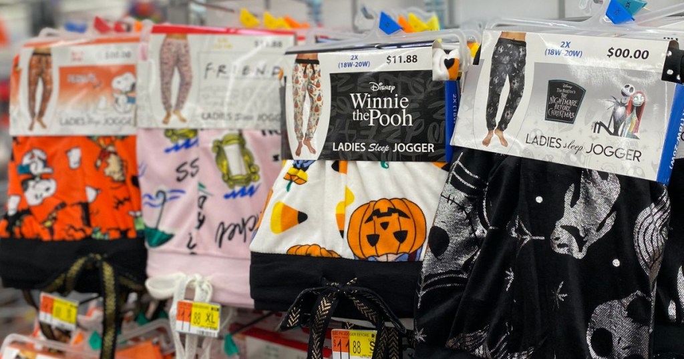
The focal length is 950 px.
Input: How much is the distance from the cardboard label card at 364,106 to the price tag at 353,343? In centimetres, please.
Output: 29.0
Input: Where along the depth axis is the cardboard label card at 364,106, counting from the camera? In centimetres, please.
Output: 114.2
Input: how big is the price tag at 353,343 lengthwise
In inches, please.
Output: 2.0
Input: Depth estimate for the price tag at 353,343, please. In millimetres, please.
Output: 1158
